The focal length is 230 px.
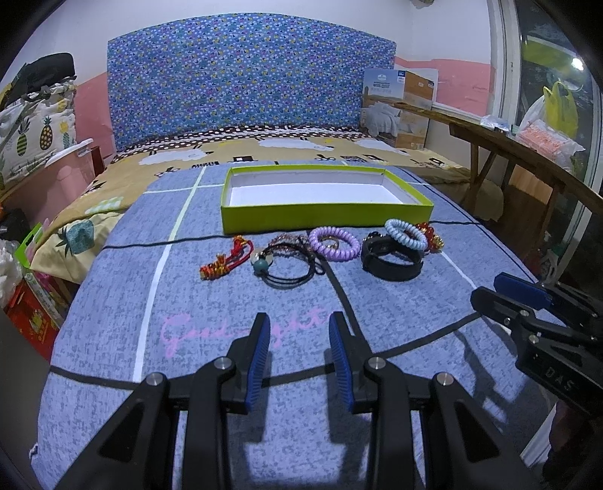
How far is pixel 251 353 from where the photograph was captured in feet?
0.280

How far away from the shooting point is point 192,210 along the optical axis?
29.0 centimetres

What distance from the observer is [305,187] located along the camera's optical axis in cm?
36.7

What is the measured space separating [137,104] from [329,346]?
1590 mm

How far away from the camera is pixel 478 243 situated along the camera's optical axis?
0.894 feet

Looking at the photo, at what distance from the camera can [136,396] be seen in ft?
0.175

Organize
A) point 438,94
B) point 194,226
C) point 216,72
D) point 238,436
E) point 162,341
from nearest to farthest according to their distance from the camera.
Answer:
point 238,436 → point 162,341 → point 194,226 → point 216,72 → point 438,94

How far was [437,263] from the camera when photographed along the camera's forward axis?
0.748 feet

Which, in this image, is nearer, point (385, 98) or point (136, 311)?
point (136, 311)

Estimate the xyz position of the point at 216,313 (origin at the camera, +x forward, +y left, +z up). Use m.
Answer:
(0.165, 0.062, -0.041)

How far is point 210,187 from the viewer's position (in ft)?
1.184

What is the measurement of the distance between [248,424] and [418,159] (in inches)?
50.33

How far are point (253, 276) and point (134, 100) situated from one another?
1.514 meters

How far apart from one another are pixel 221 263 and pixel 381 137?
1.473 m

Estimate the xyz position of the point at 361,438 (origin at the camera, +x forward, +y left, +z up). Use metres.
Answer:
(0.096, -0.035, -0.099)

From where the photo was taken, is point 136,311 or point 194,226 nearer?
point 136,311

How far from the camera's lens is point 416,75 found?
2.988 ft

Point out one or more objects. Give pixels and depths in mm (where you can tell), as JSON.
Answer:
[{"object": "wooden bench", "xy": [528, 158]}, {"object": "shallow lime-green box", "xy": [323, 218], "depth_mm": 258}, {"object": "teal bead", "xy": [260, 266], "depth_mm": 196}, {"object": "red bead bracelet", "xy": [430, 234]}, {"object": "blue patterned headboard", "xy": [248, 78], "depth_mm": 1063}, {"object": "purple coil band", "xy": [334, 243]}]
